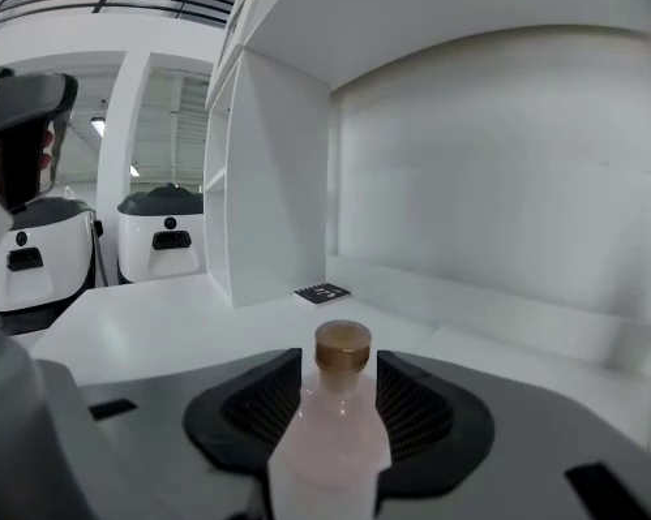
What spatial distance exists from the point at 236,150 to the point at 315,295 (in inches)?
12.49

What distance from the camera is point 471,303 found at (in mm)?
257

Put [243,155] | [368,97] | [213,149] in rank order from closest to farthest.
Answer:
[243,155] → [368,97] → [213,149]

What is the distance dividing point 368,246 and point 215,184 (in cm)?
37.5

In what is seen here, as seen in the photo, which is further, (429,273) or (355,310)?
(355,310)

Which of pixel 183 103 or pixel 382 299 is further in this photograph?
pixel 183 103

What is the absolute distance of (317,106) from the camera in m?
0.389

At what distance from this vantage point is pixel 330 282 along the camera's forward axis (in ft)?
1.595

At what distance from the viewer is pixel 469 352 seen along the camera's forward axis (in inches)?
8.15

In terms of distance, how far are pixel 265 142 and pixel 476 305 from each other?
1.514 feet

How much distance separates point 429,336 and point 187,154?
4959mm

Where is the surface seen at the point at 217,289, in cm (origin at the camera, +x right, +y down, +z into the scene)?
(-26.3, 7.2, 44.6)

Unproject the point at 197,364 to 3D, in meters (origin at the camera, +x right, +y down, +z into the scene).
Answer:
(-0.158, 0.127, 0.203)

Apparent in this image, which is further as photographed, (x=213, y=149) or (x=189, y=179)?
(x=189, y=179)

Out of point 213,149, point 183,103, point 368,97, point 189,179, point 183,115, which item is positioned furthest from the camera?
point 189,179

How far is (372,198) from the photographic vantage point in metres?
0.402

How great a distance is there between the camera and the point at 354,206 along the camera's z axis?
17.48 inches

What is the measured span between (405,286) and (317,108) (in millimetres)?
434

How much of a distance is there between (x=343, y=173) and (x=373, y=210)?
130mm

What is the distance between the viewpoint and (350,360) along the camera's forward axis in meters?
0.087

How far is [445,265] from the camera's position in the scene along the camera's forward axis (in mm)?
300

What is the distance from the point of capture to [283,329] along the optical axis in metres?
0.295

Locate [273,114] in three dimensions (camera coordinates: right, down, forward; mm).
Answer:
(-105, -286, 332)
